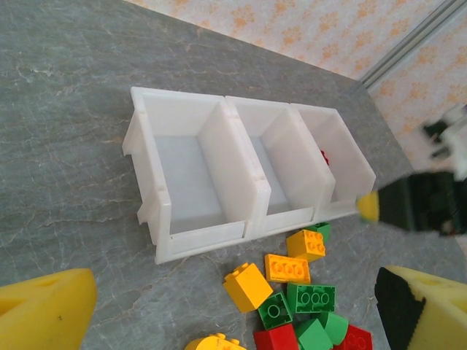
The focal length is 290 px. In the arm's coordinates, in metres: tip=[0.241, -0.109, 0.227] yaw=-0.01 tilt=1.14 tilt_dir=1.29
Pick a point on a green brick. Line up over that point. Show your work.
Green brick: pixel (274, 311)
Where the gripper would land: (110, 340)
Error right in the image ≈ 0.169 m
Error up in the image ≈ 0.036 m
Image right, in the arm's axes = (cos(yaw), sin(yaw)) = (cos(-0.01), sin(-0.01)) = (1.000, -0.010)
Image up, in the arm's axes = (-sin(yaw), cos(yaw)) = (0.010, 1.000)
Move = error right × image right + error up × image up = 0.169 × (1.000, -0.010) + 0.036 × (0.010, 1.000) = (0.169, 0.034) m
Target = tip + move = (0.241, -0.109) + (0.169, 0.034) = (0.410, -0.075) m
Distance to move = √(0.169² + 0.034²) = 0.172 m
Lined up already (within 0.02 m)? 0.172 ≥ 0.02, so no
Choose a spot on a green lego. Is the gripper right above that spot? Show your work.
Green lego: pixel (323, 227)
Where the gripper would land: (110, 340)
Error right in the image ≈ 0.255 m
Error up in the image ≈ 0.153 m
Image right, in the arm's axes = (cos(yaw), sin(yaw)) = (cos(-0.01), sin(-0.01)) = (1.000, -0.010)
Image up, in the arm's axes = (-sin(yaw), cos(yaw)) = (0.010, 1.000)
Move = error right × image right + error up × image up = 0.255 × (1.000, -0.010) + 0.153 × (0.010, 1.000) = (0.257, 0.150) m
Target = tip + move = (0.241, -0.109) + (0.257, 0.150) = (0.498, 0.041) m
Distance to move = √(0.257² + 0.150²) = 0.298 m
Lined up (within 0.02 m)? 0.298 ≥ 0.02, so no
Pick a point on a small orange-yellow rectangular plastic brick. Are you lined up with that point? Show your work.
Small orange-yellow rectangular plastic brick: pixel (282, 269)
Where the gripper would land: (110, 340)
Error right in the image ≈ 0.186 m
Error up in the image ≈ 0.086 m
Image right, in the arm's axes = (cos(yaw), sin(yaw)) = (cos(-0.01), sin(-0.01)) = (1.000, -0.010)
Image up, in the arm's axes = (-sin(yaw), cos(yaw)) = (0.010, 1.000)
Move = error right × image right + error up × image up = 0.186 × (1.000, -0.010) + 0.086 × (0.010, 1.000) = (0.187, 0.084) m
Target = tip + move = (0.241, -0.109) + (0.187, 0.084) = (0.428, -0.025) m
Distance to move = √(0.187² + 0.084²) = 0.205 m
Lined up (within 0.02 m)? 0.205 ≥ 0.02, so no
